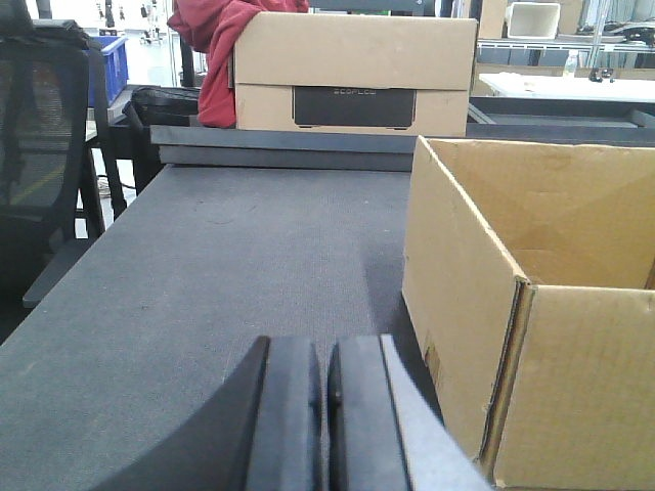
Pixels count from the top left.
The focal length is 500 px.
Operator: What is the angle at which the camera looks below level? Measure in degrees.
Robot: 27
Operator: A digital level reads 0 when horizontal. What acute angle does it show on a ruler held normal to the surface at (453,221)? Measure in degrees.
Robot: 1
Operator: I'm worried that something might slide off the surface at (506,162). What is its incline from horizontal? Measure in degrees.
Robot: 85
